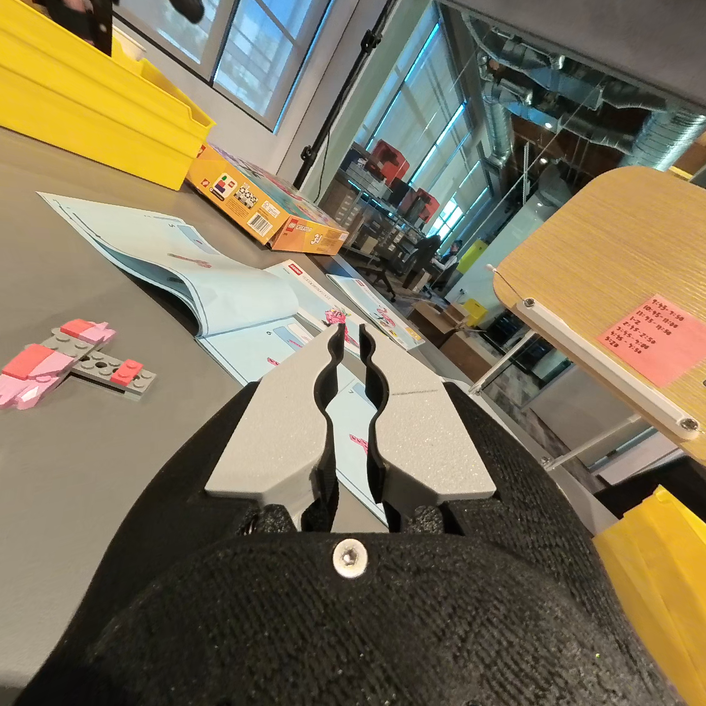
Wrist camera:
What's the distance to the orange Lego box located at (268, 218) from the camera position?
(A) 43 cm (B) 141 cm (C) 78 cm (D) 24 cm

A

What depth does the camera see the open instruction booklet located at (214, 283) at?
(A) 112 cm (B) 23 cm (C) 51 cm

B

Distance, the open instruction booklet located at (214, 283) to the grey table located at (76, 477)?
(A) 32 cm (B) 15 cm (C) 7 cm (D) 3 cm

B

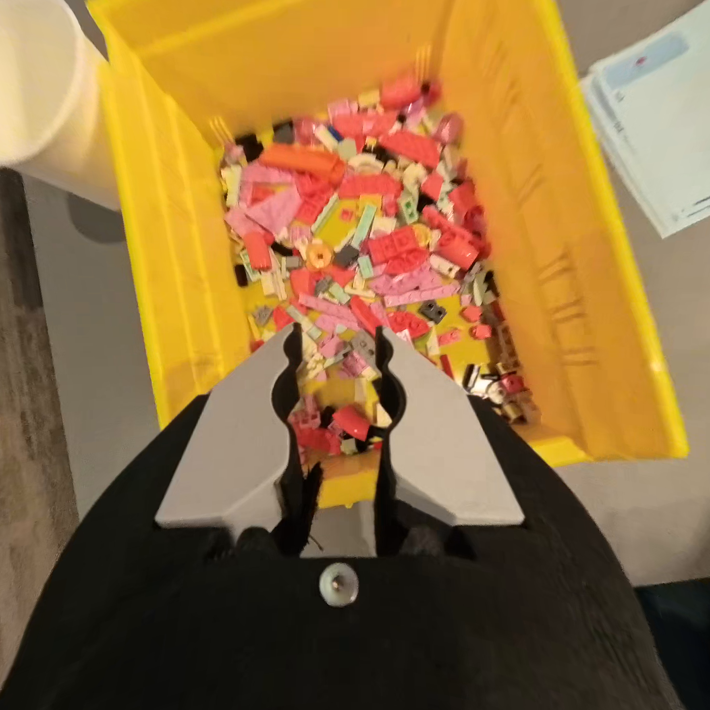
What's the distance to the white paper cup located at (28, 98) from the camera position?
(A) 47 cm (B) 18 cm (C) 29 cm

B

What depth does the camera see the yellow bin located at (166, 236) at?
(A) 18 cm (B) 8 cm

A

Distance, point (231, 520) to point (282, 365)?
(A) 5 cm (B) 2 cm

A

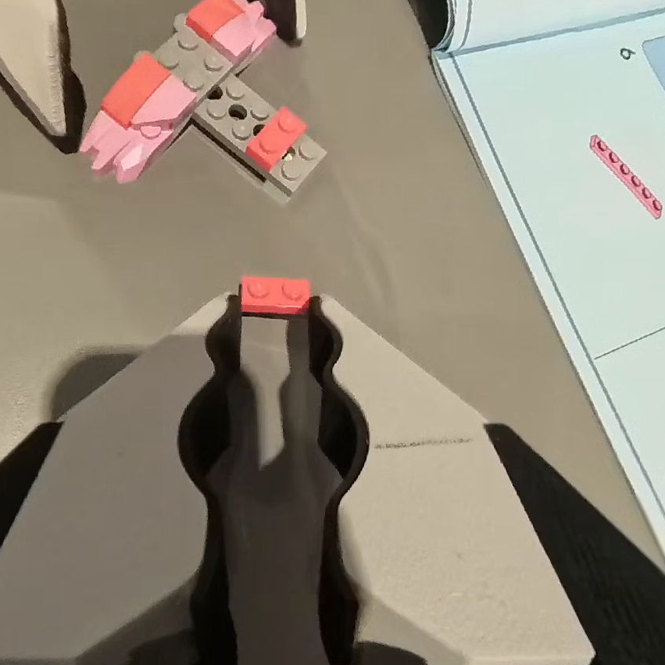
What's the distance to point (612, 413) from the camera position?
(A) 81 cm (B) 18 cm (C) 9 cm (D) 38 cm

B

What depth does the camera see point (585, 484) at?
(A) 9 cm (B) 17 cm (C) 36 cm

B

Distance, point (481, 294) to point (585, 484)?
(A) 3 cm (B) 6 cm

B

